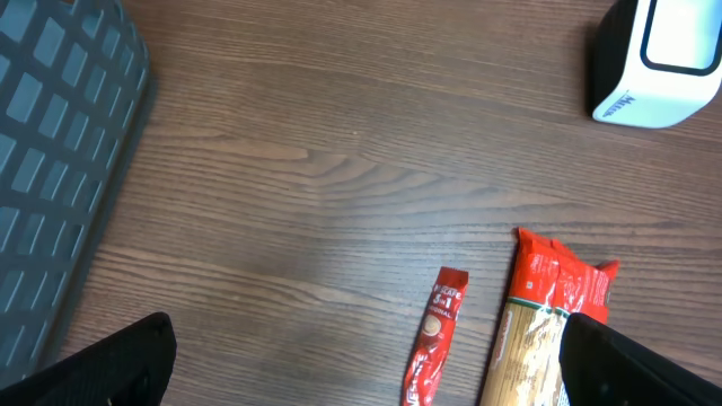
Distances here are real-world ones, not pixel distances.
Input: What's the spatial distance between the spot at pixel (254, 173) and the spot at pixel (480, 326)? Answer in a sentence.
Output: Taking depth into account, the spot at pixel (254, 173) and the spot at pixel (480, 326) are 250mm apart.
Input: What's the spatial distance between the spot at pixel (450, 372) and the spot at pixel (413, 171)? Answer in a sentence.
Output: Taking depth into account, the spot at pixel (450, 372) and the spot at pixel (413, 171) are 184mm apart.
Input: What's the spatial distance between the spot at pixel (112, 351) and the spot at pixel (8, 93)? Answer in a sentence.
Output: Taking depth into account, the spot at pixel (112, 351) and the spot at pixel (8, 93) are 221mm apart.
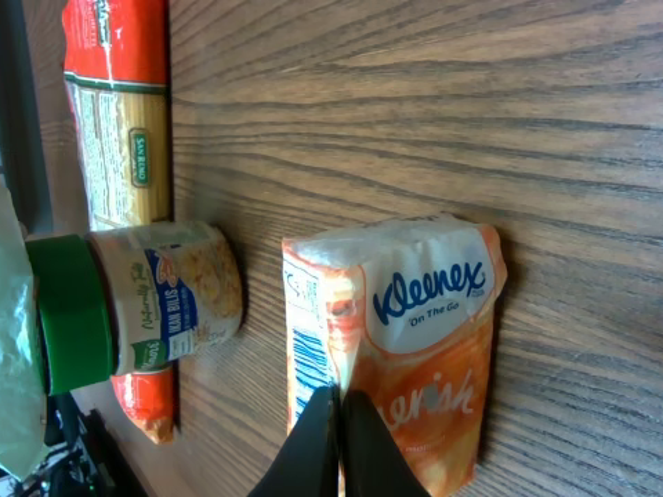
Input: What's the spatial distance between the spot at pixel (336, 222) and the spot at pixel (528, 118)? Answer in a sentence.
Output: Taking depth into account, the spot at pixel (336, 222) and the spot at pixel (528, 118) are 76mm apart.
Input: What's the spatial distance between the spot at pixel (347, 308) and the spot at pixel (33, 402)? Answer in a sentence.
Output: Taking depth into account, the spot at pixel (347, 308) and the spot at pixel (33, 402) are 164mm apart.
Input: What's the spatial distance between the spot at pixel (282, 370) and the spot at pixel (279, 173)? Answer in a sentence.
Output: Taking depth into account, the spot at pixel (282, 370) and the spot at pixel (279, 173) are 89mm apart.
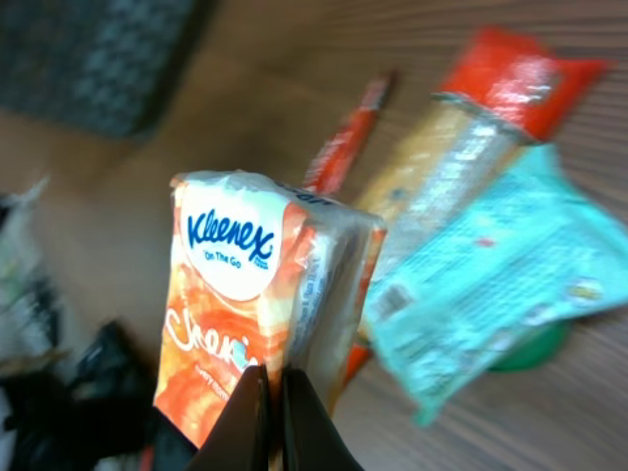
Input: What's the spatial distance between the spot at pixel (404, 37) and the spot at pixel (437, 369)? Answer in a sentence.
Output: Taking depth into account, the spot at pixel (404, 37) and the spot at pixel (437, 369) are 297mm apart.
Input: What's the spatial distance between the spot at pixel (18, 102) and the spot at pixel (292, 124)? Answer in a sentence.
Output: Taking depth into account, the spot at pixel (18, 102) and the spot at pixel (292, 124) are 302mm apart.
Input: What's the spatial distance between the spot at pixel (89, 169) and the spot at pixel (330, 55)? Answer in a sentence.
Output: Taking depth into account, the spot at pixel (89, 169) and the spot at pixel (330, 55) are 469mm apart.
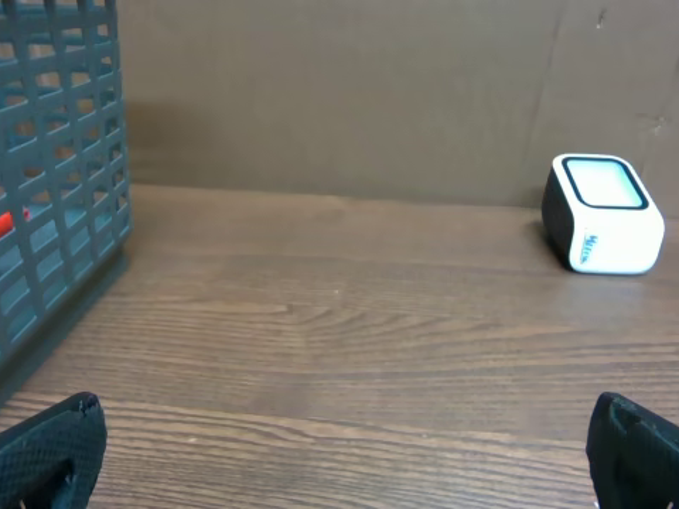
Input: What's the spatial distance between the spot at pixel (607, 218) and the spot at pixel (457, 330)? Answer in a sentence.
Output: Taking depth into account, the spot at pixel (607, 218) and the spot at pixel (457, 330) are 196mm apart.
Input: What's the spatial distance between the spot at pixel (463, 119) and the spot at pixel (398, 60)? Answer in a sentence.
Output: Taking depth into account, the spot at pixel (463, 119) and the spot at pixel (398, 60) are 107mm apart.
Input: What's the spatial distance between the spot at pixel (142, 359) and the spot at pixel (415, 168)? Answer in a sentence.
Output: Taking depth into account, the spot at pixel (142, 359) and the spot at pixel (415, 168) are 405mm apart.
